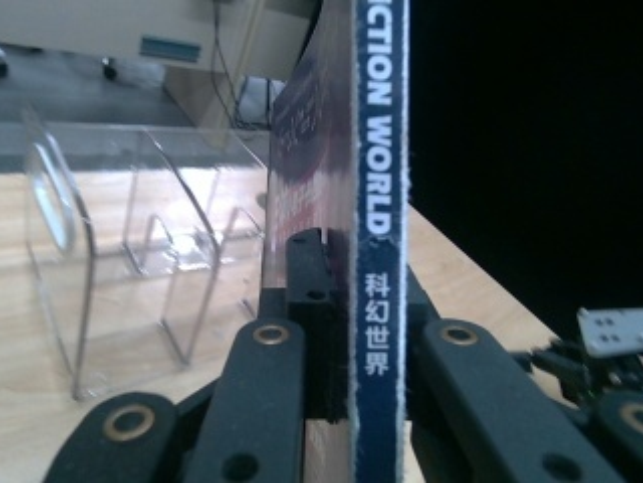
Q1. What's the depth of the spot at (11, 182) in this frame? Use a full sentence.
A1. From the viewpoint of this photo, the spot at (11, 182) is 39.5 centimeters away.

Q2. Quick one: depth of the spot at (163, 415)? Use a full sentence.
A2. The range from the camera to the spot at (163, 415) is 5.8 centimeters.

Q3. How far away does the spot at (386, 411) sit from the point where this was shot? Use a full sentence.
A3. From the viewpoint of this photo, the spot at (386, 411) is 6.4 centimeters away.

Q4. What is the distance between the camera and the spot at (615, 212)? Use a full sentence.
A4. The range from the camera to the spot at (615, 212) is 100.6 centimeters.

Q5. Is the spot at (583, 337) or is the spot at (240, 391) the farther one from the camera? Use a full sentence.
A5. Between the spot at (583, 337) and the spot at (240, 391), the more distant from the lens is the spot at (583, 337).

